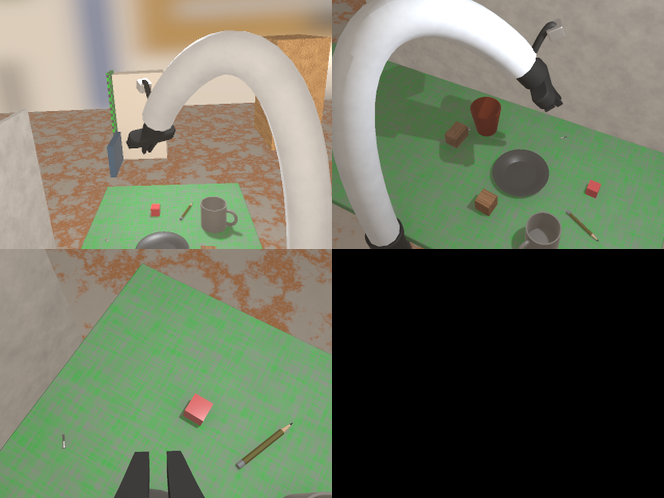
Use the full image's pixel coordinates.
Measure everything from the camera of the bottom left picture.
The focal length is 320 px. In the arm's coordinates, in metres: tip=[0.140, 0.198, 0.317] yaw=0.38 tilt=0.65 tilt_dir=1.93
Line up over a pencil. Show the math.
Pencil: pixel (262, 446)
Going straight down, the gripper lands at: (155, 488)
Error right in the image ≈ 0.148 m
Error up in the image ≈ 0.049 m
Image right, in the arm's axes = (cos(yaw), sin(yaw)) = (cos(0.38), sin(0.38)) = (0.929, 0.371)
Image up, in the arm's axes = (-sin(yaw), cos(yaw)) = (-0.371, 0.929)
Move = error right * image right + error up * image up = 0.148 * (0.929, 0.371) + 0.049 * (-0.371, 0.929) = (0.119, 0.100) m
Target = tip + move = (0.140, 0.198) + (0.119, 0.100) = (0.259, 0.298) m
Length of the move = sqrt(0.119^2 + 0.100^2) = 0.155 m
Lined up already (within 0.02 m)? 0.155 >= 0.02, so no
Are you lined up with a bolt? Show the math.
Bolt: pixel (64, 441)
Going straight down, the gripper lands at: (155, 488)
Error right in the image ≈ -0.125 m
Error up in the image ≈ 0.063 m
Image right, in the arm's axes = (cos(yaw), sin(yaw)) = (cos(0.38), sin(0.38)) = (0.929, 0.371)
Image up, in the arm's axes = (-sin(yaw), cos(yaw)) = (-0.371, 0.929)
Move = error right * image right + error up * image up = -0.125 * (0.929, 0.371) + 0.063 * (-0.371, 0.929) = (-0.139, 0.012) m
Target = tip + move = (0.140, 0.198) + (-0.139, 0.012) = (0.001, 0.210) m
Length of the move = sqrt((-0.139)^2 + 0.012^2) = 0.140 m
Lined up (within 0.02 m)? 0.140 >= 0.02, so no
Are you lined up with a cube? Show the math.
Cube: pixel (198, 409)
Going straight down, the gripper lands at: (155, 488)
Error right in the image ≈ 0.060 m
Error up in the image ≈ 0.098 m
Image right, in the arm's axes = (cos(yaw), sin(yaw)) = (cos(0.38), sin(0.38)) = (0.929, 0.371)
Image up, in the arm's axes = (-sin(yaw), cos(yaw)) = (-0.371, 0.929)
Move = error right * image right + error up * image up = 0.060 * (0.929, 0.371) + 0.098 * (-0.371, 0.929) = (0.019, 0.113) m
Target = tip + move = (0.140, 0.198) + (0.019, 0.113) = (0.159, 0.311) m
Length of the move = sqrt(0.019^2 + 0.113^2) = 0.115 m
Lined up (within 0.02 m)? 0.115 >= 0.02, so no
